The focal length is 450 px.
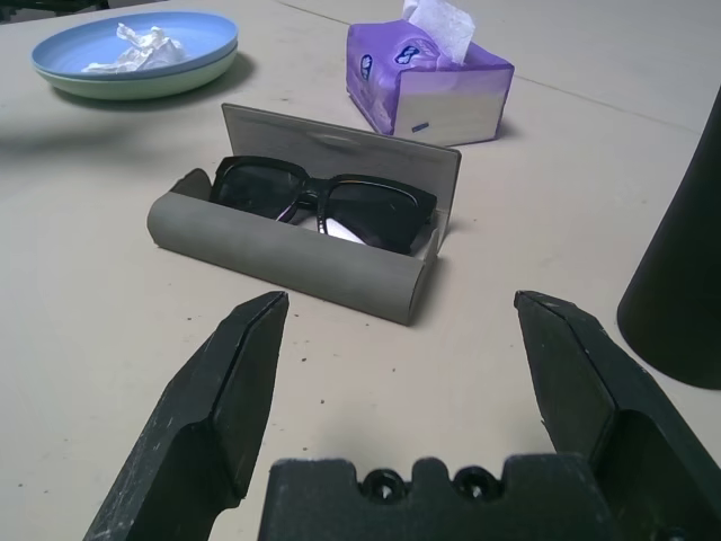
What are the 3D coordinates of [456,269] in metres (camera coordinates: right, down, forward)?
(0.058, 0.002, 0.246)

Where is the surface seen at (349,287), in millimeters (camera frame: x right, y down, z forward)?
(-1, 10, 214)

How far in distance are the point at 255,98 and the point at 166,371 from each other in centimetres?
30.0

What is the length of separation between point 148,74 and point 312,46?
227 millimetres

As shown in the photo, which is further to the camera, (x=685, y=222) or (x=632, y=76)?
(x=632, y=76)

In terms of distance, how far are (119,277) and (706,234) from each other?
25.9 cm

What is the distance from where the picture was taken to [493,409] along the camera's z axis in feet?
0.598

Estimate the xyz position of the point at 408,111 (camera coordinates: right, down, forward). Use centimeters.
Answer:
(4.1, -11.3, 32.3)

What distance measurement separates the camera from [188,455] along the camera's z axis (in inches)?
2.96

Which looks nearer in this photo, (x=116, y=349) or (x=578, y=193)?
(x=116, y=349)

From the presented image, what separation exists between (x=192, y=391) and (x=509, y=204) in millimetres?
261

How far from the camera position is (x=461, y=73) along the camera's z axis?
0.315 metres

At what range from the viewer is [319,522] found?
0.055m

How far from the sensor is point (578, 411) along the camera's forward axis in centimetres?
8.8

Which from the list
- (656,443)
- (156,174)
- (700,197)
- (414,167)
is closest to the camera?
(656,443)

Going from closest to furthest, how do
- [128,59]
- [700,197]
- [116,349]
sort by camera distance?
[700,197]
[116,349]
[128,59]

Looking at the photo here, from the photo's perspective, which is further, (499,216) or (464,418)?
(499,216)

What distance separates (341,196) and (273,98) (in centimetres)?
20.2

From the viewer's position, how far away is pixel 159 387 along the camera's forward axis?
18.4 centimetres

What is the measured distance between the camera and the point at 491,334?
0.212m

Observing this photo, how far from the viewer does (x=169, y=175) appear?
30.8 centimetres

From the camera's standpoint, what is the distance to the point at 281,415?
0.580 ft

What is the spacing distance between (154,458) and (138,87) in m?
0.394
